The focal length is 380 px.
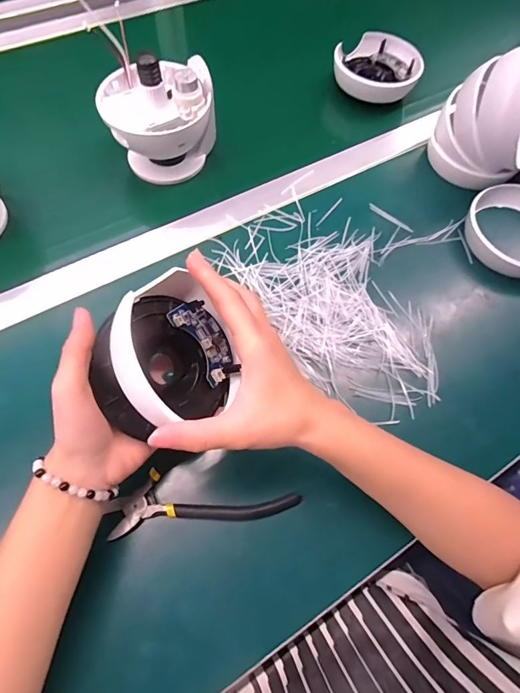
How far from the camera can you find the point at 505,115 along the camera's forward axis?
39.2cm

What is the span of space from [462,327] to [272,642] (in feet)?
1.07

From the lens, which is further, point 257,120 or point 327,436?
point 257,120

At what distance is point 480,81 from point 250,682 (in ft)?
2.11

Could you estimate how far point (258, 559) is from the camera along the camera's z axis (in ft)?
0.96

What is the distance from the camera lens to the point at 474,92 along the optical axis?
41.2 centimetres

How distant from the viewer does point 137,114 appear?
0.40m

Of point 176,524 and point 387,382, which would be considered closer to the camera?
point 176,524

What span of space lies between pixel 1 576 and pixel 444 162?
22.70 inches

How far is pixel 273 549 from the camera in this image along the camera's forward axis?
0.979 ft

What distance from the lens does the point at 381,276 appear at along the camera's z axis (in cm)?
41.3

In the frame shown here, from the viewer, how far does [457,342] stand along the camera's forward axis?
38.7 cm

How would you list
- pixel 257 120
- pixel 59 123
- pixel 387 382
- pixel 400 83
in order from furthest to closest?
pixel 257 120
pixel 59 123
pixel 400 83
pixel 387 382

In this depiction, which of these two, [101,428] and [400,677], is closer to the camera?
[101,428]

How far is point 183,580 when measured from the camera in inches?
11.38

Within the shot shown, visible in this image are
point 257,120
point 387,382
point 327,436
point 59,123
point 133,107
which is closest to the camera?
point 327,436

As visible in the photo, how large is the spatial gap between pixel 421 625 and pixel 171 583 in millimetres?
217

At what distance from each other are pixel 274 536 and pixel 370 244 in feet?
1.03

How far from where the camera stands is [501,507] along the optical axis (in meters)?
0.27

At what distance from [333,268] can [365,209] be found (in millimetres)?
98

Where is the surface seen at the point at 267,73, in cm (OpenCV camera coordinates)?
(1.8, -71.4, 100.2)

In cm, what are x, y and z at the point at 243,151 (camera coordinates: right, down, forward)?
(-4.6, -55.5, 109.0)

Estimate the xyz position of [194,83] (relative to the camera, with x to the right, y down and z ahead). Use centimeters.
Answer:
(-6.7, -26.9, 39.4)
